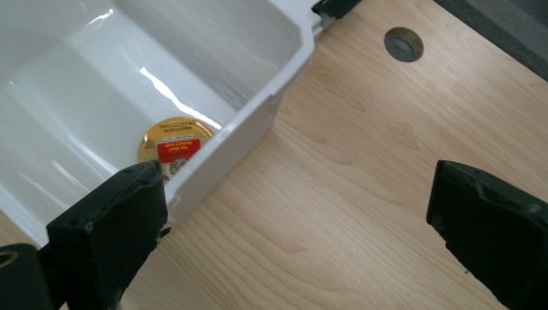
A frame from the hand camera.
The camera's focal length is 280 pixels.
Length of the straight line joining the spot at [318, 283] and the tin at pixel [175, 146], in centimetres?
17.1 centimetres
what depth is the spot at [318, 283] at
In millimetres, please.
246 millimetres
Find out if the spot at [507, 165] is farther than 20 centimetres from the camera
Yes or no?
yes
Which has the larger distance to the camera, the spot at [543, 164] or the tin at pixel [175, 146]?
the spot at [543, 164]
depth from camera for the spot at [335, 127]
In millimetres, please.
289 millimetres
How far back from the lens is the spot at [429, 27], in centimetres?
34.3 centimetres
